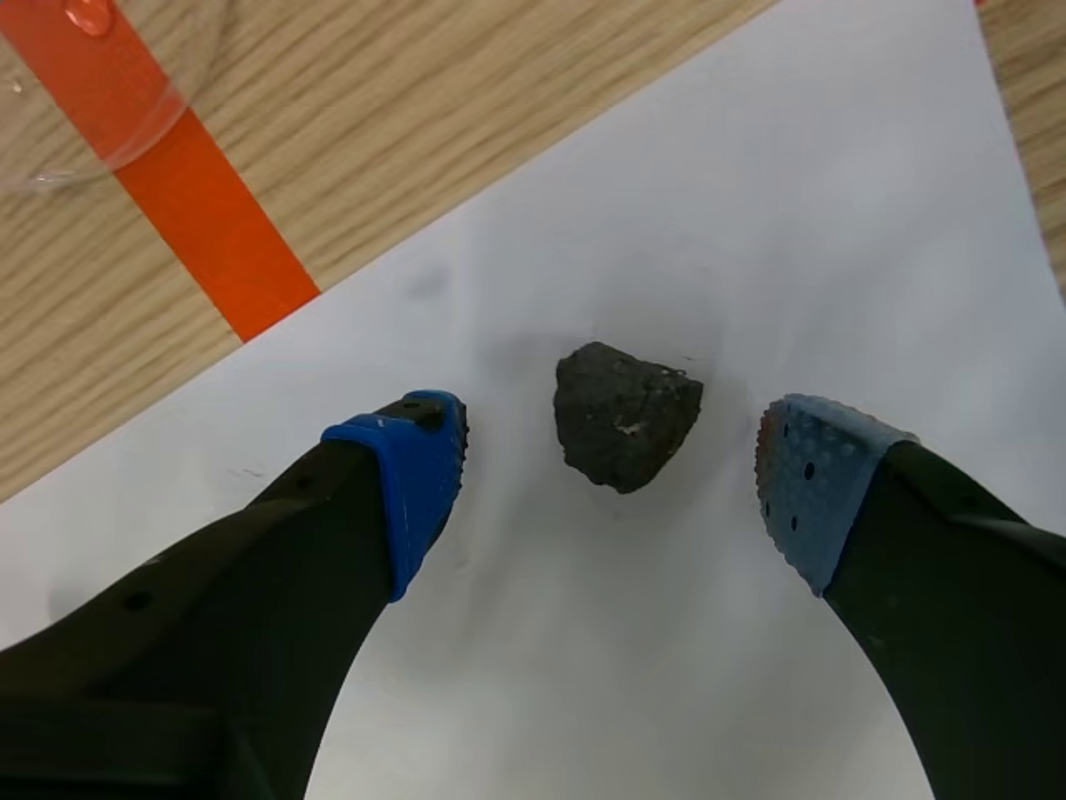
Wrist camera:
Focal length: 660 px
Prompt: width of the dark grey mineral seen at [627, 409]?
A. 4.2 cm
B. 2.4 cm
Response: B

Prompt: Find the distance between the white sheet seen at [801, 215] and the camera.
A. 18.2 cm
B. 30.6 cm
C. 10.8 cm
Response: C

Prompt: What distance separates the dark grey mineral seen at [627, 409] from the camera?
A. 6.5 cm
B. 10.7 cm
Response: B

